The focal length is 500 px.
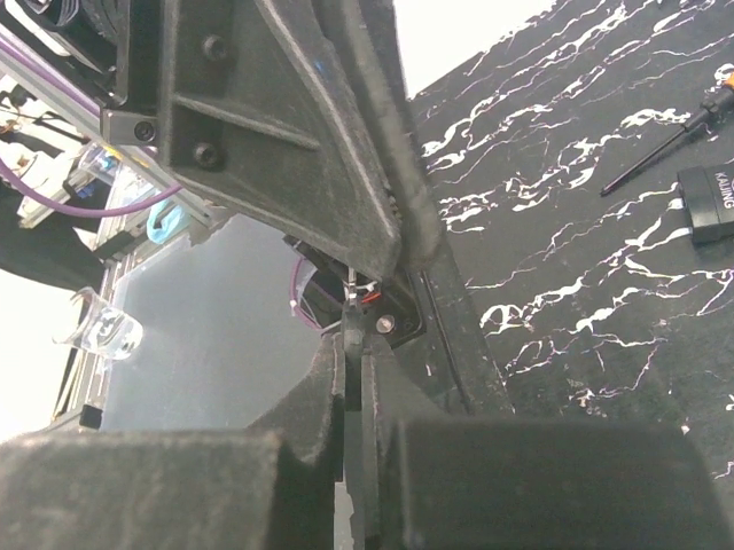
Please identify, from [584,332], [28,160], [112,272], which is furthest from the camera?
[28,160]

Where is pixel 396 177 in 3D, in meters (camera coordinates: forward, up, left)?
(0.122, 0.024, -0.007)

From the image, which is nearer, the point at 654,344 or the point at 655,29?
the point at 654,344

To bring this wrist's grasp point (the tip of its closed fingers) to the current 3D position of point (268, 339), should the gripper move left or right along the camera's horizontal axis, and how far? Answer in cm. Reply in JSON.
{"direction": "left", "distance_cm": 10.4}

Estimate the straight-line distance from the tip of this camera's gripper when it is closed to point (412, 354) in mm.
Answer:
314

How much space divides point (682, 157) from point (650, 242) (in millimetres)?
84

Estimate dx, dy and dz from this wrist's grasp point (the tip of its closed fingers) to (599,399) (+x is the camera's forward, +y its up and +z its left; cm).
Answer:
(19.5, -6.7, -17.0)

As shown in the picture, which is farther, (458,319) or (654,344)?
(458,319)

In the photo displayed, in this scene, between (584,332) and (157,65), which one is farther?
(584,332)

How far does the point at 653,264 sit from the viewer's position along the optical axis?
0.37 meters

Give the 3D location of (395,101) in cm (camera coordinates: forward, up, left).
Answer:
(12.7, 4.4, -0.7)

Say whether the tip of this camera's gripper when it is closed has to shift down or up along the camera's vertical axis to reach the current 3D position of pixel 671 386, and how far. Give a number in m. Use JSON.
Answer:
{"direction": "down", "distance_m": 0.054}

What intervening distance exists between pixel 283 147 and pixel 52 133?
4.277 feet

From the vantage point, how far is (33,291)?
7.141 ft

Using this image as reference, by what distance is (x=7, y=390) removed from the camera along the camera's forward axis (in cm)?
204.1

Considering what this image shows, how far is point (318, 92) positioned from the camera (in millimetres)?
115

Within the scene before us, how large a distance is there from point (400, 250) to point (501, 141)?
1.479 feet

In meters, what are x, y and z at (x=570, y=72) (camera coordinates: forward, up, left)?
(0.525, 0.214, -0.215)

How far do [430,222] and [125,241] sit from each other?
0.93m

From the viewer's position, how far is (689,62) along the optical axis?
44.8cm

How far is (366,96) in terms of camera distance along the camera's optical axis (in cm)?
12.6

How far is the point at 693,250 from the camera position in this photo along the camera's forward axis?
0.36 m

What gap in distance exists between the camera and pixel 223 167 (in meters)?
0.15

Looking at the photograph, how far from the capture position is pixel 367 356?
118 mm

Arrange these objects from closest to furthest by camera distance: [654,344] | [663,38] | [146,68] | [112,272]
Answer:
[146,68] → [654,344] → [663,38] → [112,272]

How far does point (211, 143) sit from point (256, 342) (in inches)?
17.95

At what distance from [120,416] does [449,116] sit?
0.57 meters
